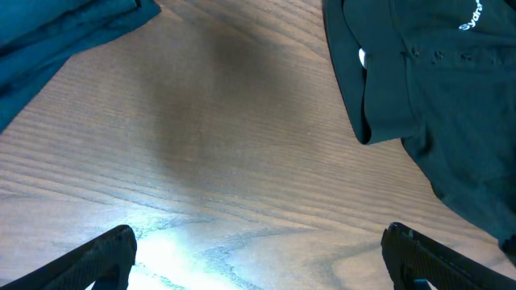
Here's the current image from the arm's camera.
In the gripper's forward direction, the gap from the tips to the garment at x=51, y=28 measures 14.4 cm.
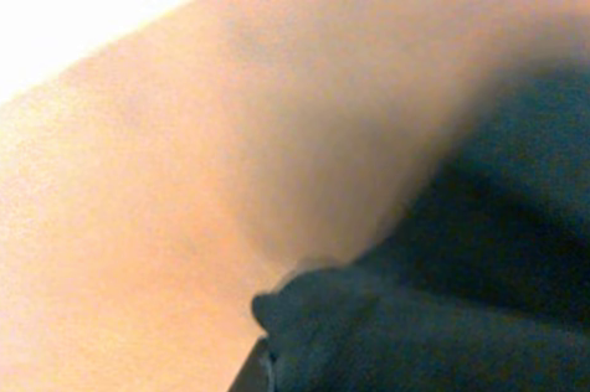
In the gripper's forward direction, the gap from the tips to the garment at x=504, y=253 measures 9.1 cm.
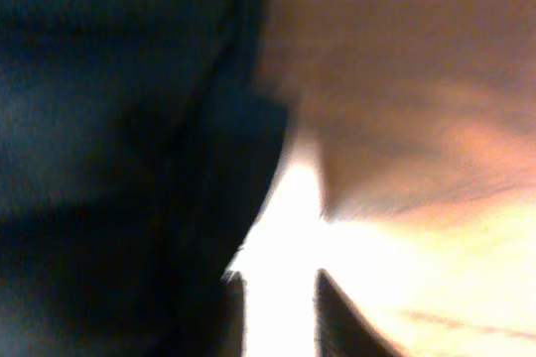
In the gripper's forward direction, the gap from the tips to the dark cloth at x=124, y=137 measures 2.4 cm.
